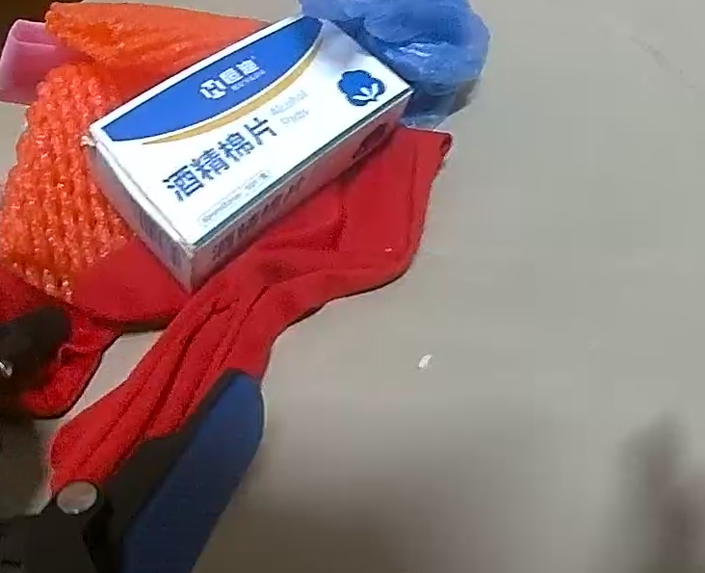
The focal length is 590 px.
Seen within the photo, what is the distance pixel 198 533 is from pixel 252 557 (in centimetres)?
5.8

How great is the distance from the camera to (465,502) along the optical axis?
140 millimetres

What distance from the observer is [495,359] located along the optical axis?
164 millimetres

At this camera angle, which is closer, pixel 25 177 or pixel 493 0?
pixel 25 177

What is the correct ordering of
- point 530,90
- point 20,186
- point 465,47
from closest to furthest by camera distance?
point 20,186 → point 465,47 → point 530,90

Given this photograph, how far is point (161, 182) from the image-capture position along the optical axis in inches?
6.39

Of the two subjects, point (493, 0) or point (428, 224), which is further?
point (493, 0)

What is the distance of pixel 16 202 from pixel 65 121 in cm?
3.2

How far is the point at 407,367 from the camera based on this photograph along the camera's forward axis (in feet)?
0.56

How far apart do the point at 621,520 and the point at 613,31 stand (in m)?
0.25

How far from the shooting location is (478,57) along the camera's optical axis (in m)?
0.21

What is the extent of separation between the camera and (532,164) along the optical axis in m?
0.21

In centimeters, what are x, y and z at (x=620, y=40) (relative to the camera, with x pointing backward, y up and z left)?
(-25.8, 12.5, -13.3)

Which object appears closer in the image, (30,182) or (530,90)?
(30,182)

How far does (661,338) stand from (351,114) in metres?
0.12

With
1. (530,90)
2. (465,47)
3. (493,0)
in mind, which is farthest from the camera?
(493,0)

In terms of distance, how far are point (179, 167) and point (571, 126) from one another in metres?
0.15

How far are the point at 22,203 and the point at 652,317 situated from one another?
203 millimetres

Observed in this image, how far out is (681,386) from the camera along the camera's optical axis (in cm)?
14.2

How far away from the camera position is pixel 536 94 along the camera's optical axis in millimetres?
240

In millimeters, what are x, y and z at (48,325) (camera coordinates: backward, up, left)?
(-178, -15, 102)

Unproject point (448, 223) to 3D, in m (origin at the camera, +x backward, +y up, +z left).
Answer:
(-0.201, 0.022, -0.033)

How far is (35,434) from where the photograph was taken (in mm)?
181
